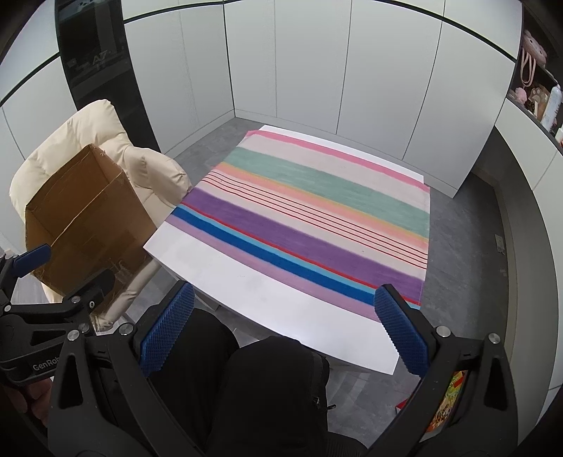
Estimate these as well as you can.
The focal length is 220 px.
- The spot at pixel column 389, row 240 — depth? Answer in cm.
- 41.2 cm.
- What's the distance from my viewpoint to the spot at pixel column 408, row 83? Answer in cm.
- 82.2 cm.
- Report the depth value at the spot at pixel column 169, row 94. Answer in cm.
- 104.9 cm.
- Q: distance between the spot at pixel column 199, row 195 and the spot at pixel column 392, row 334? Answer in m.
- 0.489 m.
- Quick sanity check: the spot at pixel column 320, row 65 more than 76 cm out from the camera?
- Yes.
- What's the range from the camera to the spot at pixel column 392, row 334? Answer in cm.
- 8.1 cm.
